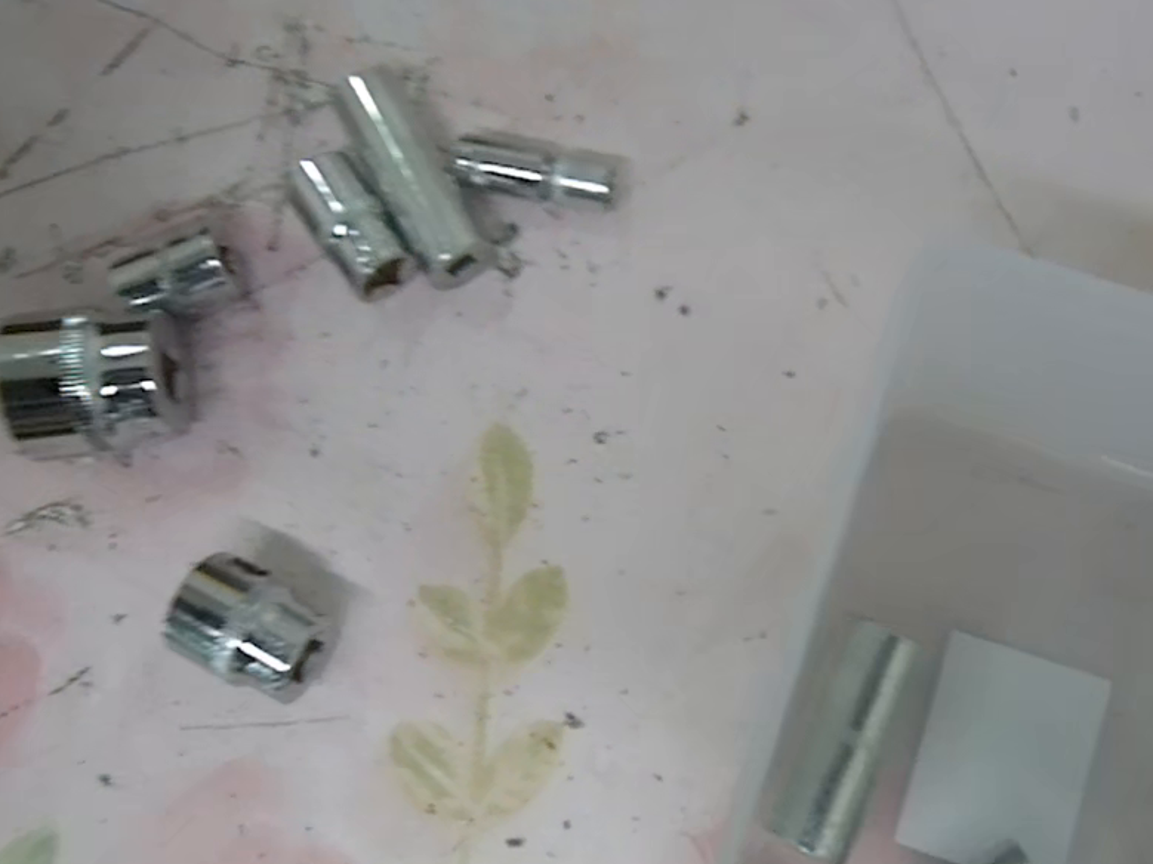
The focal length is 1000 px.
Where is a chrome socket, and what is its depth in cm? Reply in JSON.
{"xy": [249, 630], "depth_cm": 21.6}
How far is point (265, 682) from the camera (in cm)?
22.0
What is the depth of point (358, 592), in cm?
23.7
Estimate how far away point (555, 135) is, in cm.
24.1
